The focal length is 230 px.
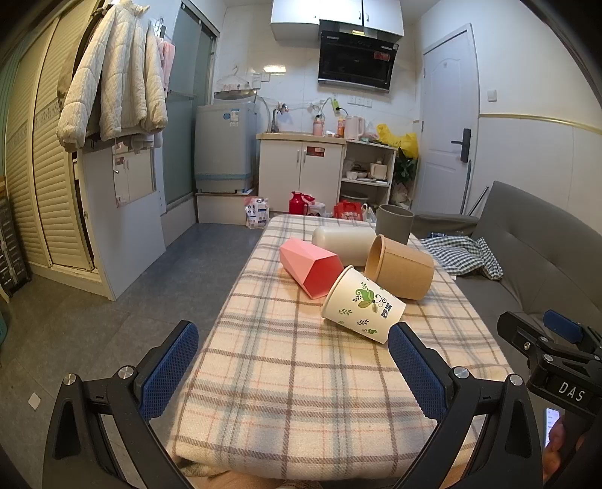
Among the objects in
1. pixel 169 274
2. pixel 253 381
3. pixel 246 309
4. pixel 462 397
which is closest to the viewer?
pixel 462 397

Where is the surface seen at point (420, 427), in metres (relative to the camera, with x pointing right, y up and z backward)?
(0.117, -0.156, -0.146)

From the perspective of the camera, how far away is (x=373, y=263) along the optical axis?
358 millimetres

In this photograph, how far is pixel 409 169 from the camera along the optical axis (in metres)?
1.895

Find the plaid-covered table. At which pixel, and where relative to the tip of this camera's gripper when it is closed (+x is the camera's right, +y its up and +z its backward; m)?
(293, 376), offset (0.001, -0.081, -0.075)

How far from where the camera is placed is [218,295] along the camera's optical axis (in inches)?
43.97

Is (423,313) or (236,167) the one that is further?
(236,167)

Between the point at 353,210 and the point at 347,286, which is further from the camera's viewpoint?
the point at 353,210

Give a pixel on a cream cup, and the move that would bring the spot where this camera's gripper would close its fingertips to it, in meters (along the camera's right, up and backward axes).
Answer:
(344, 240), offset (0.084, 0.061, -0.236)

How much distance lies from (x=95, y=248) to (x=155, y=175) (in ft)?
2.200

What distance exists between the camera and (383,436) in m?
0.144

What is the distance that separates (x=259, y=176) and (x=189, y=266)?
40.36 inches

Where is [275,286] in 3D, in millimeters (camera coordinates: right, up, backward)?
(-25, -43, -339)

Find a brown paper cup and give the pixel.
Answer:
[399,267]

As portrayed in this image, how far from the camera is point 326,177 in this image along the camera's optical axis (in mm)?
1881

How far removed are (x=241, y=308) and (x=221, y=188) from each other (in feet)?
5.913

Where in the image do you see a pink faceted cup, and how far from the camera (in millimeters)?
(310, 265), 295 millimeters

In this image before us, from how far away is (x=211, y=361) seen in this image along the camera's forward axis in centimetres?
21.1

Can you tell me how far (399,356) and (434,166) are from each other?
2.126 m

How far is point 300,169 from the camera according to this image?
1861 millimetres

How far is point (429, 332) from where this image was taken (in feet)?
0.850

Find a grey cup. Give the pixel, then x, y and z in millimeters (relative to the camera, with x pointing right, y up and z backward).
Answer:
[393,223], at (181, 60, -386)
